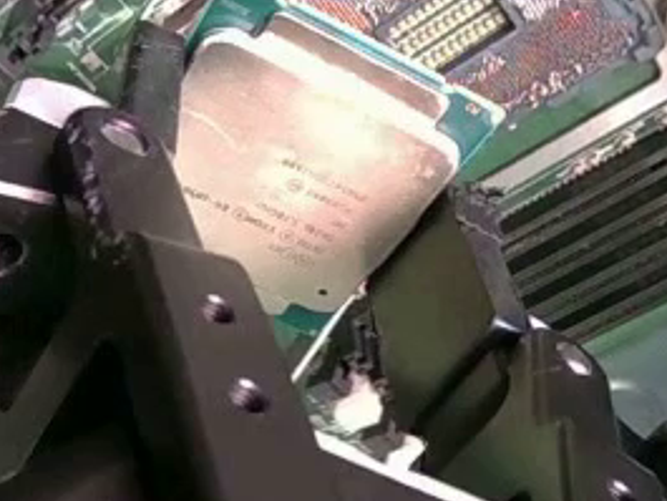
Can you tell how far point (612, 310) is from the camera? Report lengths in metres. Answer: 0.223 metres
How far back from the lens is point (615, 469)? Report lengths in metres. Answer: 0.106 metres
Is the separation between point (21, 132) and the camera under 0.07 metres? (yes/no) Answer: No
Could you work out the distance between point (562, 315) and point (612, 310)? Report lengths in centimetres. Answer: 1.1 centimetres
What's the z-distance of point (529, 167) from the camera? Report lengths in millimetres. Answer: 198 millimetres
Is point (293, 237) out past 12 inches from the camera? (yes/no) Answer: No
